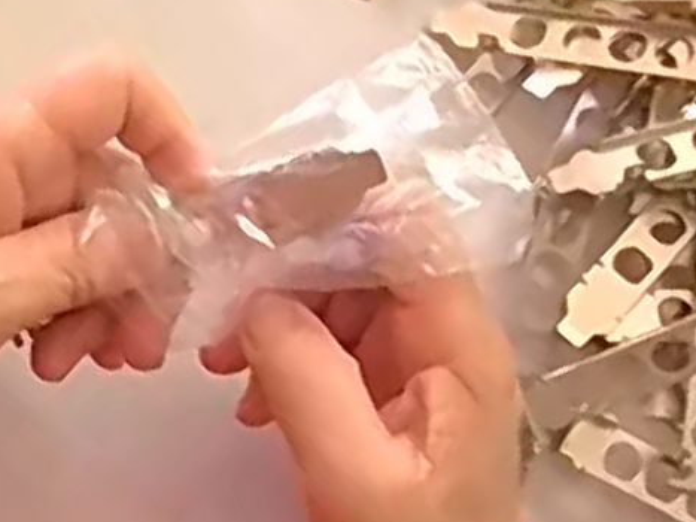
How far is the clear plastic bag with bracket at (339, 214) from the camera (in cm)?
31.6
